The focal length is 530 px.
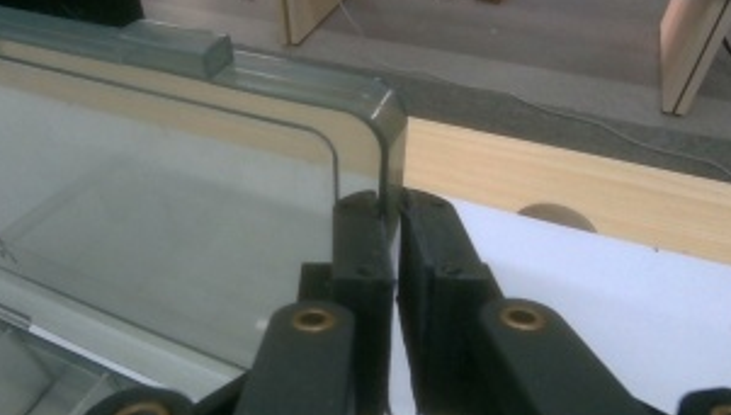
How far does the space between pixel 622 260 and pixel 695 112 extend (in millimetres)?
1534

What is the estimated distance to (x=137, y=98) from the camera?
12.8 cm

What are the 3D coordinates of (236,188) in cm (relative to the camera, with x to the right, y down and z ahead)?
(-3.5, -0.5, 14.1)

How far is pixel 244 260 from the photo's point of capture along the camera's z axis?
0.165 meters

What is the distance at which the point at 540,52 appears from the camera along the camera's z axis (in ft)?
5.959

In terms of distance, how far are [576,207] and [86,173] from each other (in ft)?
0.926

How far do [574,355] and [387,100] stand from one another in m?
0.060

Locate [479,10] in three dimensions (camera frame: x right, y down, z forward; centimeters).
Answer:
(43.7, -75.9, 204.2)

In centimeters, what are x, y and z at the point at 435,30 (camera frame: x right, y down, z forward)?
(25.4, -64.5, 192.3)

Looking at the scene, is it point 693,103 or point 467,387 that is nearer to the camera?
point 467,387

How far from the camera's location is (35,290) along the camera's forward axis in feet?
0.715

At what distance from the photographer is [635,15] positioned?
6.638 ft

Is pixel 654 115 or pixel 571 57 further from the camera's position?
pixel 571 57

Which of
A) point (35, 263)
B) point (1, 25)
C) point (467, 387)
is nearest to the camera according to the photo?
point (467, 387)

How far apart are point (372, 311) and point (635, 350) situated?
0.214 meters

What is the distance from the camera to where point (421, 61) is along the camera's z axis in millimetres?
1765

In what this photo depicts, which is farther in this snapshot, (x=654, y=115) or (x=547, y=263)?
(x=654, y=115)

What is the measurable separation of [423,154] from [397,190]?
27.1 centimetres

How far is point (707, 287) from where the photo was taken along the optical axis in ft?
0.881

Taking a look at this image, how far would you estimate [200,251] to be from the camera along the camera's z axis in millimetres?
169

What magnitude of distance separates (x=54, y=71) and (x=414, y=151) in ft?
0.895

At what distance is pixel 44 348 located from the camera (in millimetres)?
209

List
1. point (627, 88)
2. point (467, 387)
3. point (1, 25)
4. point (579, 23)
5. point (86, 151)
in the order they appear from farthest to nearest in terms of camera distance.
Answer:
point (579, 23) > point (627, 88) > point (86, 151) > point (1, 25) > point (467, 387)
